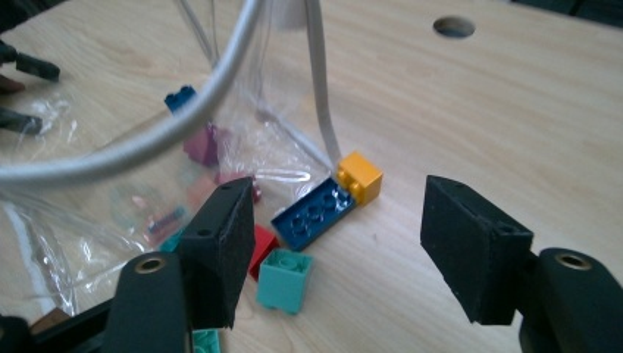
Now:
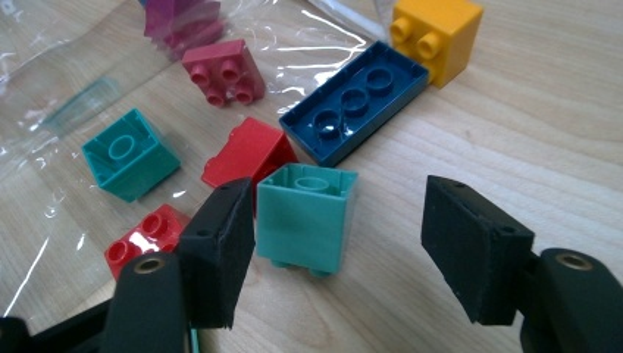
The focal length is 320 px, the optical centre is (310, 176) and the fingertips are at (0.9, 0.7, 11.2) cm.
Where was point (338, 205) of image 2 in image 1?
[301, 278]
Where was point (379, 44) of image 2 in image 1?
[330, 179]
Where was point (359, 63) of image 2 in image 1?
[318, 189]
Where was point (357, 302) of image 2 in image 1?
[309, 330]
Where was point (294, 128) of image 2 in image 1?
[279, 227]
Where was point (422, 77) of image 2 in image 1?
[351, 203]
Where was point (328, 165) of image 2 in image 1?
[297, 251]
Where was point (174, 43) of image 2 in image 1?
[211, 165]
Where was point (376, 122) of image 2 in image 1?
[327, 225]
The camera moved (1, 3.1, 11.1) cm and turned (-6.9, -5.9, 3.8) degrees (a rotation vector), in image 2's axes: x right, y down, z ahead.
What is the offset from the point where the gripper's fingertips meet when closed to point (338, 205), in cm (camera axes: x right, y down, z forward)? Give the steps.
In image 1: (301, 278)
Lens distortion: small
Corrected for the turn = (301, 278) rotated by (6.9, 5.9, -3.8) degrees = (339, 236)
Parallax in y = 236 − 205 = 31 px
Pixels from centre = 236 − 176 = 60 px
Depth = (focal length × move down − pixels from centre × move ahead) ÷ parallax = (320 × 3.1 − 60 × 11.1) ÷ 31 = (992 − 666) ÷ 31 = 326 ÷ 31 = 10.5 cm
Right of the camera = (x − centre x) × depth ÷ focal length = (338 − 310) × 10.5 ÷ 320 = 0.9 cm
Down from the camera = (y − centre y) × depth ÷ focal length = (205 − 176) × 10.5 ÷ 320 = 1.0 cm
From the fingertips = (right, down, depth) − fingertips = (0.9, 1.0, 10.5) − (0.9, 0.7, 11.2) = (0.0, 0.3, -0.7) cm
Between the fingers? yes
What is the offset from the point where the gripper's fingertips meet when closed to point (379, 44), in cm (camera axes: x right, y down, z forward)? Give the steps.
In image 1: (330, 179)
Lens distortion: small
Corrected for the turn = (330, 179) rotated by (6.9, 5.9, -3.8) degrees = (363, 138)
Parallax in y = 138 − 44 = 94 px
Pixels from centre = 138 − 176 = -38 px
Depth = (focal length × move down − pixels from centre × move ahead) ÷ parallax = (320 × 3.1 − (-38) × 11.1) ÷ 94 = (992 − (-421.8)) ÷ 94 = 1413.8 ÷ 94 = 15.0 cm
Right of the camera = (x − centre x) × depth ÷ focal length = (379 − 310) × 15.0 ÷ 320 = 3.2 cm
Down from the camera = (y − centre y) × depth ÷ focal length = (44 − 176) × 15.0 ÷ 320 = -6.2 cm
From the fingertips = (right, down, depth) − fingertips = (3.2, -6.2, 15.0) − (0.9, 0.7, 11.2) = (2.3, -6.9, 3.8) cm
Between the fingers? no
